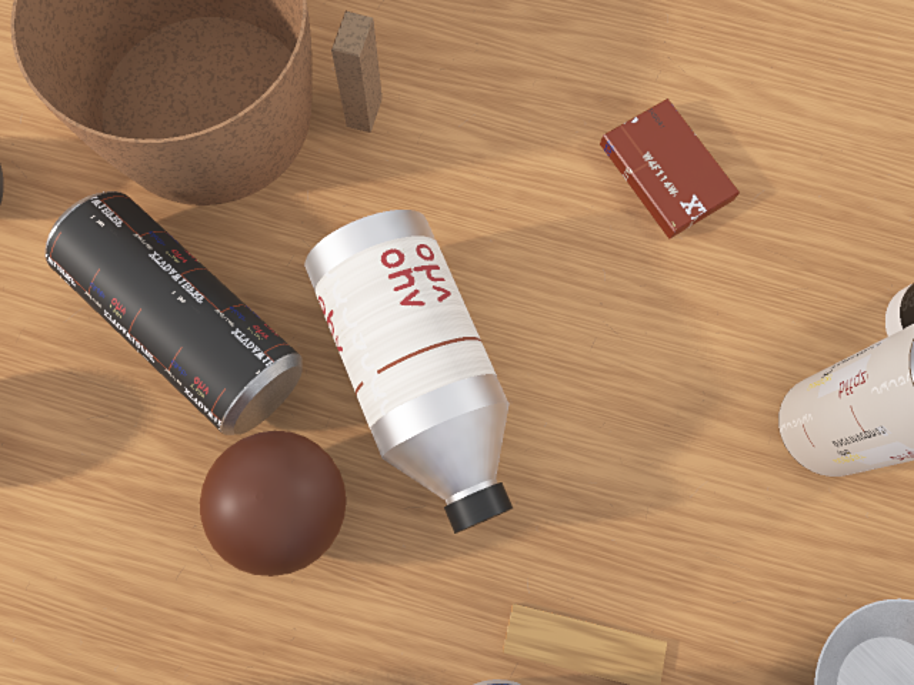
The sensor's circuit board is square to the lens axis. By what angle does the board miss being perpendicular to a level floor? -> 75°.
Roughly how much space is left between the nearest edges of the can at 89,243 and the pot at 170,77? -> 1 centimetre.
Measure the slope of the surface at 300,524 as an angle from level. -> 38°.
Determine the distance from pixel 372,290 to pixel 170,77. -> 20 centimetres.
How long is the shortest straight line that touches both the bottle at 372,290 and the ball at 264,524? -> 2 centimetres.
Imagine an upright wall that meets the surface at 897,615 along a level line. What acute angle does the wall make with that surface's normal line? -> 45°.
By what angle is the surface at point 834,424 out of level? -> 90°.
